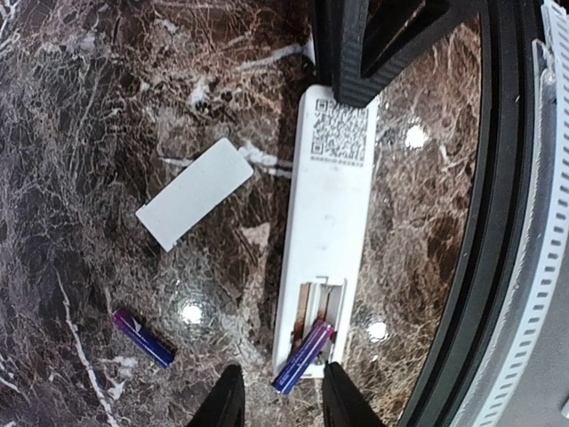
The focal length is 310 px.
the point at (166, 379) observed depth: 16.2 cm
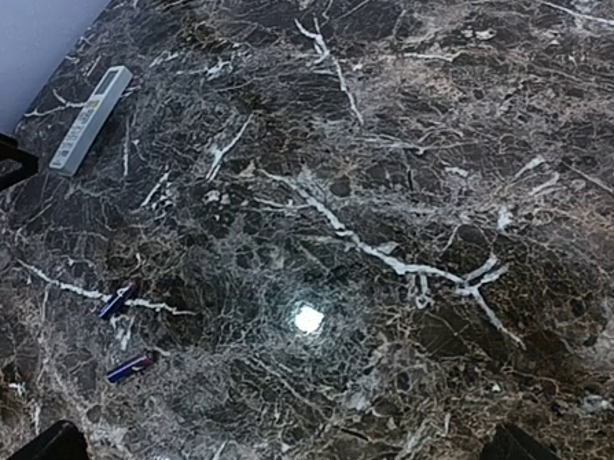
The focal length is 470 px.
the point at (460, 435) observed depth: 22.4 cm
